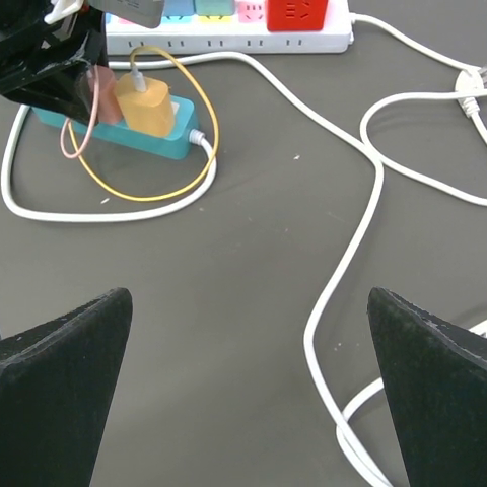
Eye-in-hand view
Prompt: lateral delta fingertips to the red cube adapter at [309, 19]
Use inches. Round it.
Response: 2 in right

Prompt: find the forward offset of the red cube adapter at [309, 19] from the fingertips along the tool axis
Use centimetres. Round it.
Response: 35 cm

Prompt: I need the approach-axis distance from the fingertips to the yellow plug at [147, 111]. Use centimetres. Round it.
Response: 22 cm

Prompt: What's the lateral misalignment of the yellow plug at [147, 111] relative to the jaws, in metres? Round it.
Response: 0.09 m left

